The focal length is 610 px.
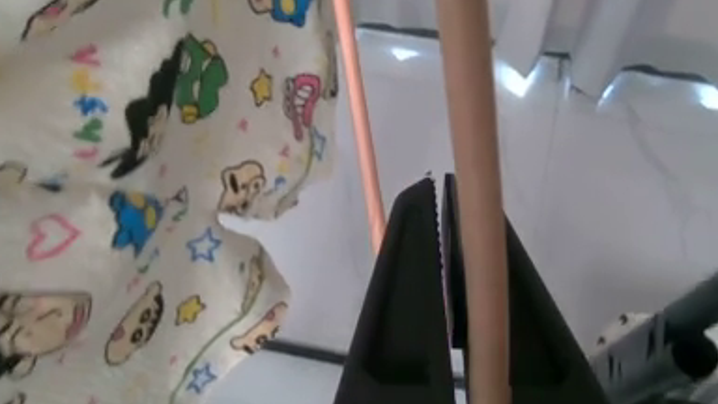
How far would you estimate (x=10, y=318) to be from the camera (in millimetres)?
259

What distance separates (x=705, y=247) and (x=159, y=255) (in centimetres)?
103.5

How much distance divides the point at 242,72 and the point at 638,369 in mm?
290

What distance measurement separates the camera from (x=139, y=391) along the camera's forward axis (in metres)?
0.395

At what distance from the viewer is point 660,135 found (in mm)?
1163

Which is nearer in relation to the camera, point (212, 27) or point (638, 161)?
point (212, 27)

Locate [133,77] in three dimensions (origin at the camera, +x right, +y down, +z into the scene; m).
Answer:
(-0.093, -0.052, 0.258)

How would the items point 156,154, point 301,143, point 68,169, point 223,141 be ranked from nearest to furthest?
point 68,169
point 156,154
point 223,141
point 301,143

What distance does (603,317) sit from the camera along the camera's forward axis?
103.7cm

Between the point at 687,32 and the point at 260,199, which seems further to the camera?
the point at 687,32

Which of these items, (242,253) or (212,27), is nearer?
(212,27)

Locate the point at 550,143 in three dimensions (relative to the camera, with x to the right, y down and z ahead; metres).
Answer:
(0.377, -0.116, 1.181)

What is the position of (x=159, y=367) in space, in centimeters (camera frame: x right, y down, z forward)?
(-13.2, 11.0, 41.0)

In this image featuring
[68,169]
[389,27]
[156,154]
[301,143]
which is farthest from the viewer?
[389,27]

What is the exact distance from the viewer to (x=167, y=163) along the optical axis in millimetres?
321

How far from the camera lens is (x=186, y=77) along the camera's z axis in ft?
0.988

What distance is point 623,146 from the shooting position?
1.162 meters

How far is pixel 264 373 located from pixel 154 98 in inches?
33.73

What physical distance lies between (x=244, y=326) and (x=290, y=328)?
2.088 ft

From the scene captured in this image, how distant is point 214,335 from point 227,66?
0.669 ft

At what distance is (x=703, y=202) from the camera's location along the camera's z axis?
43.41 inches

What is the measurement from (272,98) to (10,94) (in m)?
0.178

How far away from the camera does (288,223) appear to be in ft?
3.814
